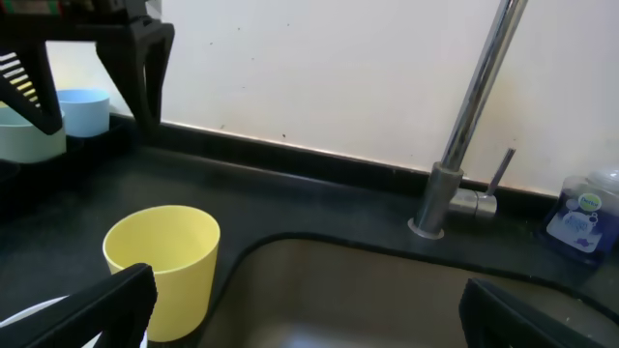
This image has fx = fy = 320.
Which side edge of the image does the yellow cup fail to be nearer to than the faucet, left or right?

Right.

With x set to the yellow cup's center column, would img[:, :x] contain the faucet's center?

No.

